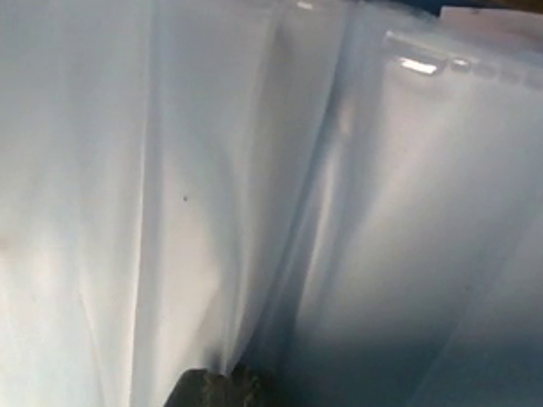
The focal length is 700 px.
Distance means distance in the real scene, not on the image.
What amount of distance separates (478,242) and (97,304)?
5.7 cm

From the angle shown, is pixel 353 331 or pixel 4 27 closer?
pixel 353 331

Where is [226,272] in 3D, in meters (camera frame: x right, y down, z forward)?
(-0.006, 0.009, 0.090)

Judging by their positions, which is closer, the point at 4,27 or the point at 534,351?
the point at 534,351

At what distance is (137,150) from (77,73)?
16 millimetres

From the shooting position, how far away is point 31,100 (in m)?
0.105

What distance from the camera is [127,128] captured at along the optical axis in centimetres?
9.5

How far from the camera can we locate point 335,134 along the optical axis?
0.080 m

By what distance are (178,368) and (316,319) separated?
2.3 centimetres

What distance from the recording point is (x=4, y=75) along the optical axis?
0.107m

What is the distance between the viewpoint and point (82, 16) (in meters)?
0.097

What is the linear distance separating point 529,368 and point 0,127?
0.084 metres

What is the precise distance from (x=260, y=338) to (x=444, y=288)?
25mm

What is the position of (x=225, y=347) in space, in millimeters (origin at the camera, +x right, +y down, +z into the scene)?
(-6, 19, 92)

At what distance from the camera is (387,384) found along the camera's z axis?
0.273ft

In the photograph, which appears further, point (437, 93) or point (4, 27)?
point (4, 27)

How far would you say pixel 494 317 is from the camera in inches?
3.00

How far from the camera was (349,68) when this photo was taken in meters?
0.078

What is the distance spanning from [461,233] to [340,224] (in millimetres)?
14

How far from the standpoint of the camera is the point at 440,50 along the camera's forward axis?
0.074 m

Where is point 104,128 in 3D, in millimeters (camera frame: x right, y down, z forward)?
(-24, -11, 98)
